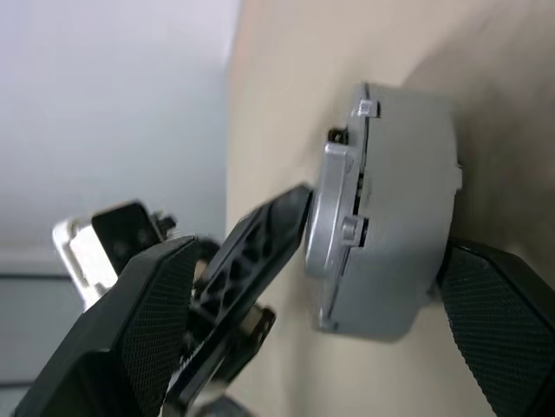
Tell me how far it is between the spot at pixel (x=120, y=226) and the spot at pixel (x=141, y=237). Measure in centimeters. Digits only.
1.3
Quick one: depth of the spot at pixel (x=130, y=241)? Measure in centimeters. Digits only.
17.1
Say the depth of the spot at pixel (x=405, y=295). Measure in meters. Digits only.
0.093
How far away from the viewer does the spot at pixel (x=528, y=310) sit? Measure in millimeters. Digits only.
62
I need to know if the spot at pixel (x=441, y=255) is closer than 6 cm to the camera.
No.
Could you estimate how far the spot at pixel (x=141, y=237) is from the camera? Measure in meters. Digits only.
0.179
